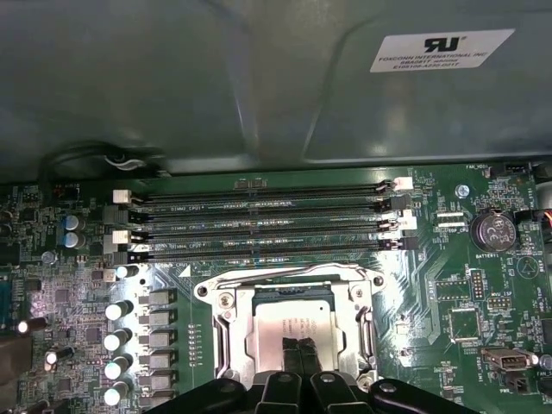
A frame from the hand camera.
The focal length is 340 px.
- Does the metal cpu cover located at (231, 326) sit beyond the 40 centimeters mark from the camera? (yes/no)
- No
- Which is closer: the grey case wall located at (216, 77), the spot at (404, 238)?
- The grey case wall located at (216, 77)
- Depth difference? the spot at (354, 295) vs. the spot at (291, 78).
- 7.7 centimeters
- Depth estimate for the spot at (288, 153), please.
- 17.0 centimeters
- From this vantage point, how far off is the spot at (229, 90)?
- 10.6 centimeters
